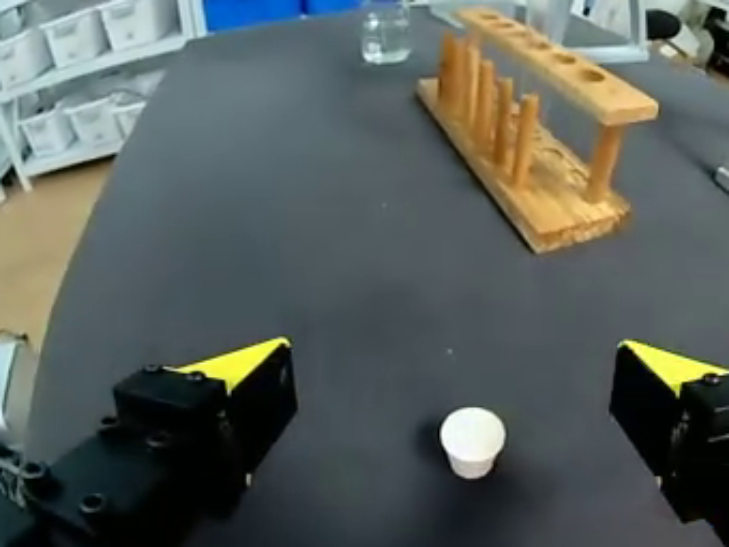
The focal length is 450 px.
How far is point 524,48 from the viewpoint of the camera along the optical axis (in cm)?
25.3

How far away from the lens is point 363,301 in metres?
0.23

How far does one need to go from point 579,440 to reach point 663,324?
0.08 metres

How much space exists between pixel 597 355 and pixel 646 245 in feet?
0.30

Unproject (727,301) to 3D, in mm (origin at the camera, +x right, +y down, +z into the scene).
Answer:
(191, 25, 186)

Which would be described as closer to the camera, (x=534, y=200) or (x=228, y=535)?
(x=228, y=535)

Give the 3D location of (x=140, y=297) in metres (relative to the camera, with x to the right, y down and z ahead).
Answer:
(-0.136, 0.019, 0.250)

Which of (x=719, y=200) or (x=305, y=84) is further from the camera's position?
(x=305, y=84)

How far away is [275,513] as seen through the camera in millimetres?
157

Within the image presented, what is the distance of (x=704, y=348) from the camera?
17.2cm

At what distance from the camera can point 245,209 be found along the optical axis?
0.30 metres

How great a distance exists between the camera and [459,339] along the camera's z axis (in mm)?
207

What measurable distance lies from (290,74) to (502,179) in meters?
0.34

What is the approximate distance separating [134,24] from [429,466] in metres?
2.06

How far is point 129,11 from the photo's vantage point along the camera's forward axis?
4.950 feet

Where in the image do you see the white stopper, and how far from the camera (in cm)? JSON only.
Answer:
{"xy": [470, 438], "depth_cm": 14.4}

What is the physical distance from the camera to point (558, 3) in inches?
15.98
